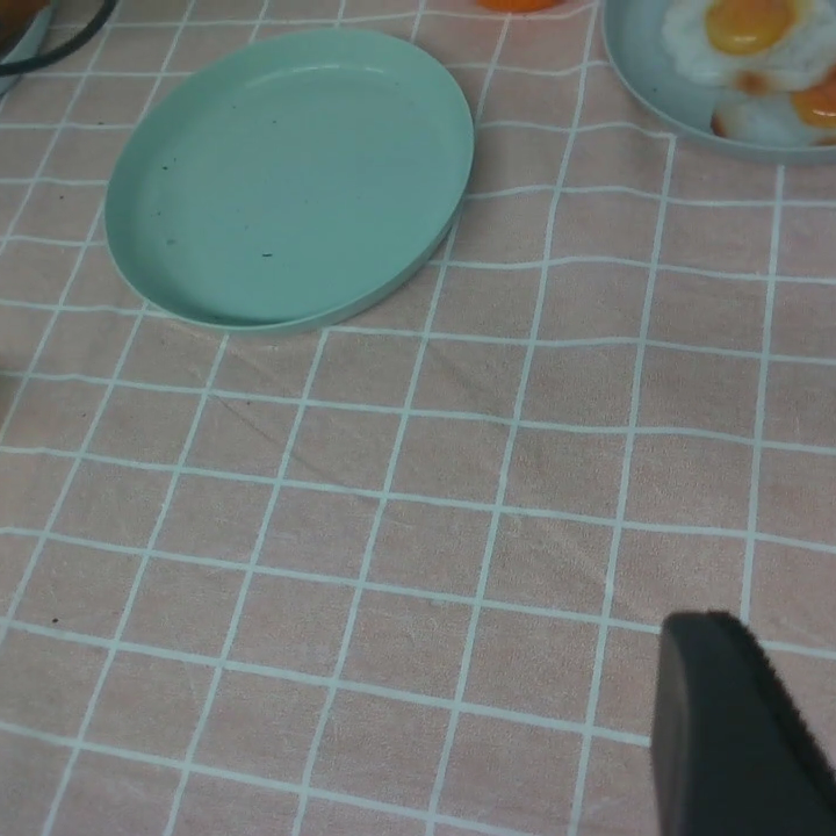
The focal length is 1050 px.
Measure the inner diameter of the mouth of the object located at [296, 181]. 0.18 m
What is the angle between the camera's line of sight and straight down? 32°
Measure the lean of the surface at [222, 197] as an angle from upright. 90°
